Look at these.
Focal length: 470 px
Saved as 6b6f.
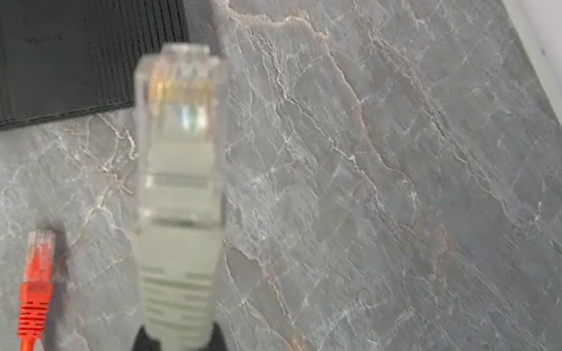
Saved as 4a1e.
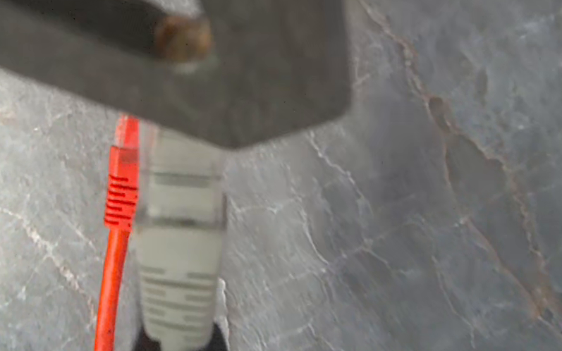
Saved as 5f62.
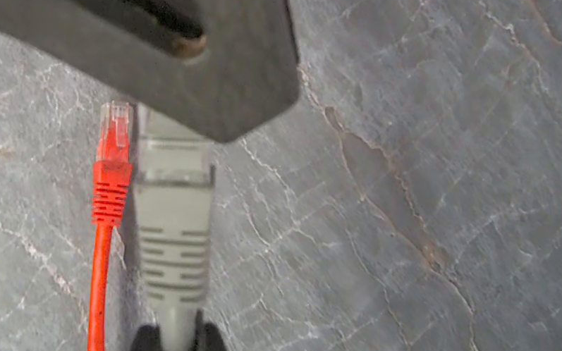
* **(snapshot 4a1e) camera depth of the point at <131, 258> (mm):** 155
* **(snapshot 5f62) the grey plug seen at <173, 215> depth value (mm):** 85
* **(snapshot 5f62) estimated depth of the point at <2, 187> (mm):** 173
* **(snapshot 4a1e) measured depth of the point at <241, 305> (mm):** 165
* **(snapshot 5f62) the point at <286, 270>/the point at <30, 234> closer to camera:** point at <30, 234>
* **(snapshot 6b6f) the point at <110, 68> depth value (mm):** 213
